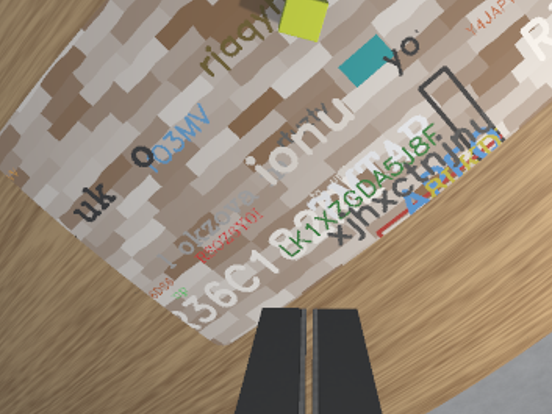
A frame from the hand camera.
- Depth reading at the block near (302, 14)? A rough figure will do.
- Approximately 30 centimeters
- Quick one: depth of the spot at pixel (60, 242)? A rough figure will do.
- Approximately 43 centimeters
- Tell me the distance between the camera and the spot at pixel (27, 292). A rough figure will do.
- Approximately 46 centimeters
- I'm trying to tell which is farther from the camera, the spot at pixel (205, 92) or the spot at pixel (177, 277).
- The spot at pixel (177, 277)
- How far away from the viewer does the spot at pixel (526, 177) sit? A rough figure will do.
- Approximately 38 centimeters
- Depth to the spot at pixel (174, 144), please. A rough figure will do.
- Approximately 37 centimeters
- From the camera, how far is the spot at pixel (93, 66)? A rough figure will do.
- Approximately 35 centimeters
